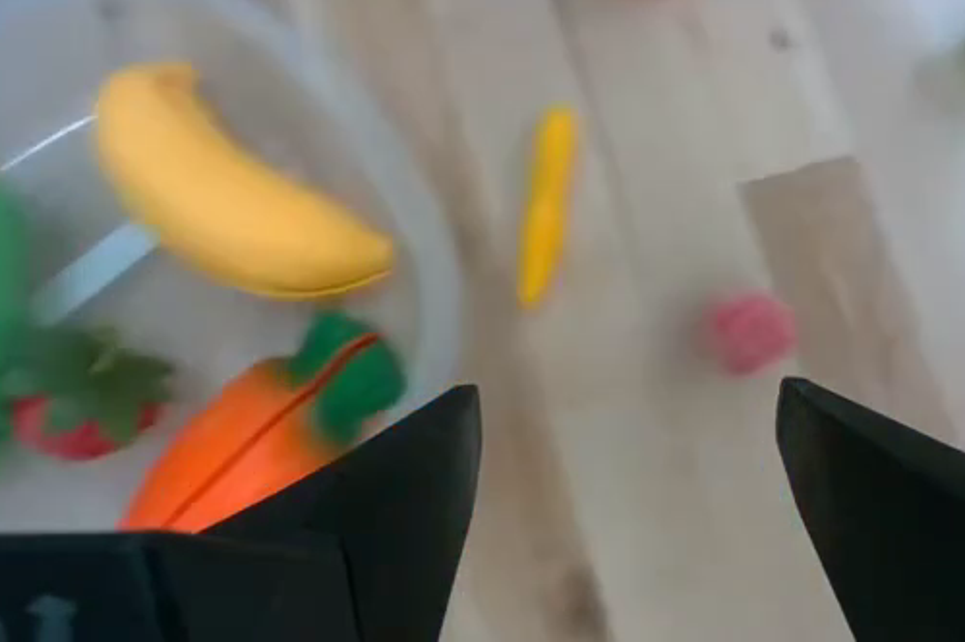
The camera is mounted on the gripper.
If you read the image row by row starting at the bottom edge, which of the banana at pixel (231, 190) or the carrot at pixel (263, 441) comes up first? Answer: The carrot.
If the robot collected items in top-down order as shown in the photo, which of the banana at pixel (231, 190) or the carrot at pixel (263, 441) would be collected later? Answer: The carrot.
